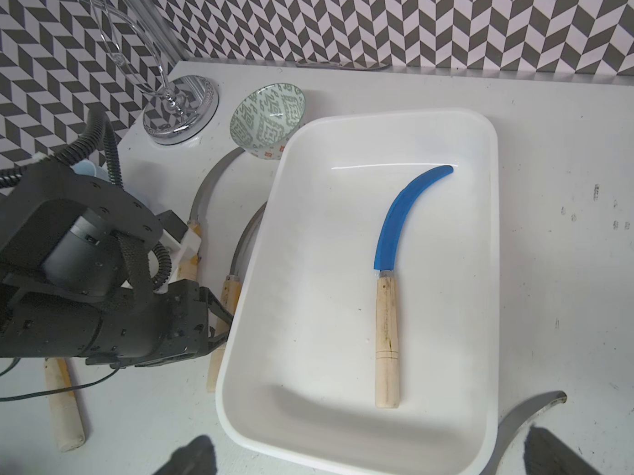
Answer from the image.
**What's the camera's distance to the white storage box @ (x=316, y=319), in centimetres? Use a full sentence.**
In camera coordinates, the white storage box @ (x=316, y=319) has a depth of 35.7 centimetres.

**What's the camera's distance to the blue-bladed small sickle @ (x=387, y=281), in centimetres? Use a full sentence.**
In camera coordinates, the blue-bladed small sickle @ (x=387, y=281) has a depth of 34.1 centimetres.

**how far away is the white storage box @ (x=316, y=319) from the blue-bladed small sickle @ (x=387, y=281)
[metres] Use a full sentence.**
The vector from the blue-bladed small sickle @ (x=387, y=281) to the white storage box @ (x=316, y=319) has a length of 0.092 metres.

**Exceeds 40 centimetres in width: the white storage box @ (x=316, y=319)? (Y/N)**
N.

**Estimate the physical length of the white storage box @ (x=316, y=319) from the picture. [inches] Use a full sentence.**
The length of the white storage box @ (x=316, y=319) is about 14.0 inches.

